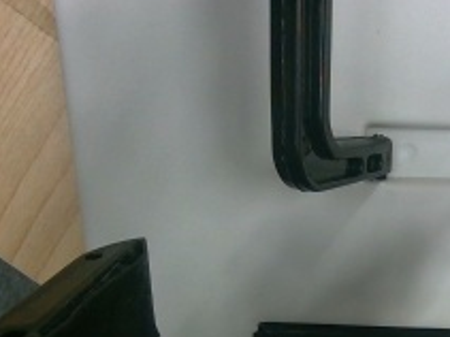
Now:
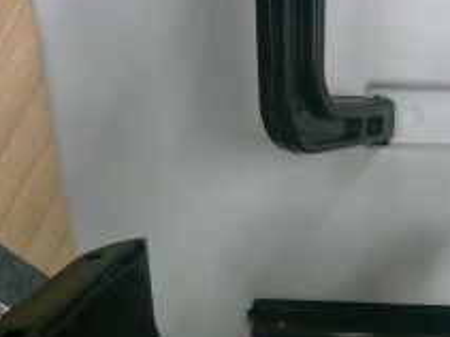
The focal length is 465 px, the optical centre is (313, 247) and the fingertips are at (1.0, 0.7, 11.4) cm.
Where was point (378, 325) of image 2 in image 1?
out of view
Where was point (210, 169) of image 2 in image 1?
[222, 202]
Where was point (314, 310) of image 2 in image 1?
[315, 332]
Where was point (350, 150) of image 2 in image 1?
[352, 185]
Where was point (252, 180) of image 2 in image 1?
[262, 213]
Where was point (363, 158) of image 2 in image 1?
[363, 191]
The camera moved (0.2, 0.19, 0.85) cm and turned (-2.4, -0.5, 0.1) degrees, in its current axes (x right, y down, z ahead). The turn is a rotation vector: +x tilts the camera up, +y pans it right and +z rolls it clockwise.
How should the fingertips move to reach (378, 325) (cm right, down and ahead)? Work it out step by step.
In image 1: out of view, so can't triangulate
Depth ≈ 13.1 cm
Right of the camera = (x - centre x) × depth / focal length = (378 - 313) × 13.1 / 465 = 1.8 cm
Down from the camera = (y - centre y) × depth / focal length = (325 - 247) × 13.1 / 465 = 2.2 cm
From the fingertips = (right, down, depth) - fingertips = (1.8, 2.2, 13.1) - (1.0, 0.7, 11.4) = (0.8, 1.5, 1.7) cm
Would closing now pinch that exact spot? no
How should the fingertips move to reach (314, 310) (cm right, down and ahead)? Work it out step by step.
In image 1: (315, 332)
Lens distortion: small
Corrected for the turn = (315, 332) rotated by (2.4, 0.5, -0.1) degrees = (319, 312)
Parallax in x = 319 - 314 = 5 px, too small to triangulate
Depth ≈ 13.2 cm
Right of the camera = (x - centre x) × depth / focal length = (314 - 313) × 13.2 / 465 = 0.0 cm
Down from the camera = (y - centre y) × depth / focal length = (310 - 247) × 13.2 / 465 = 1.8 cm
From the fingertips = (right, down, depth) - fingertips = (0.0, 1.8, 13.2) - (1.0, 0.7, 11.4) = (-1.0, 1.1, 1.8) cm
Would closing now pinch that exact spot? maybe
